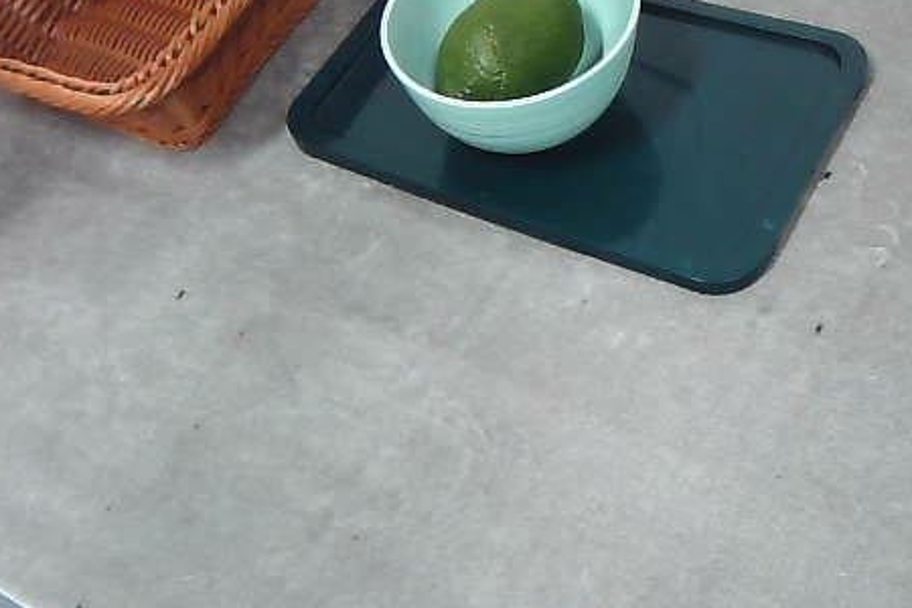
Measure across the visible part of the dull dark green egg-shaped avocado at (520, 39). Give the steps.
Real size ≈ 6.5 cm
Opposite edges: (442, 39), (582, 39)
Size in pixels = 582 - 442 = 140 px
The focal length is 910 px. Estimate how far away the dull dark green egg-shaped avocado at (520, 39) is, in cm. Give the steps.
Distance from the camera = focal length * real size / size in pixels = 910 * 6.5 / 140 = 42.2 cm
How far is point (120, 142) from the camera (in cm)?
49.6
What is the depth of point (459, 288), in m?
0.424
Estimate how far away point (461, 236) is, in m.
0.438
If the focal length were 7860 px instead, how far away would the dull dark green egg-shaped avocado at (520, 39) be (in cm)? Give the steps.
Distance from the camera = focal length * real size / size in pixels = 7860 * 6.5 / 140 = 364.9 cm
